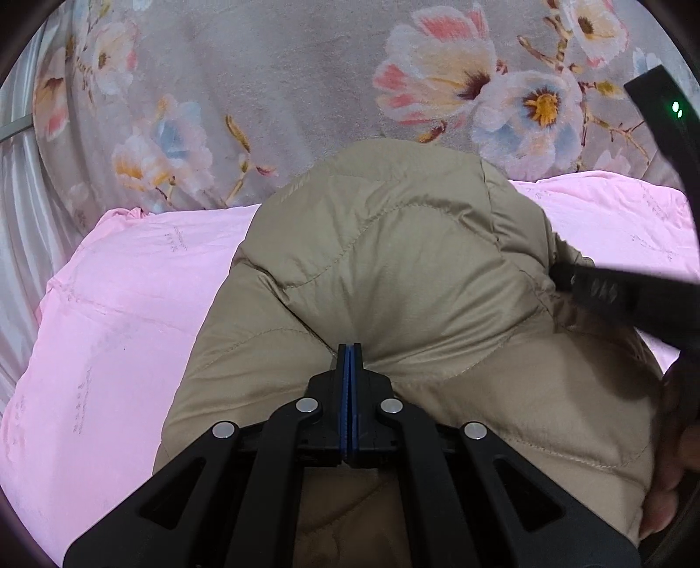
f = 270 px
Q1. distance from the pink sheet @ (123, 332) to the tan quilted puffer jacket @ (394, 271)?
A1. Just about 0.302 m.

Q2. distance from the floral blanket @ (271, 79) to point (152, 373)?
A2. Just about 0.373 m.

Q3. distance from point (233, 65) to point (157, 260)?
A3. Just about 0.290 m.

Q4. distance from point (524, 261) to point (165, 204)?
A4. Just about 0.575 m.

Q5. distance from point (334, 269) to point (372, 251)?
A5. Just about 0.020 m.

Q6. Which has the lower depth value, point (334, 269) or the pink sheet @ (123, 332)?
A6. That's point (334, 269).

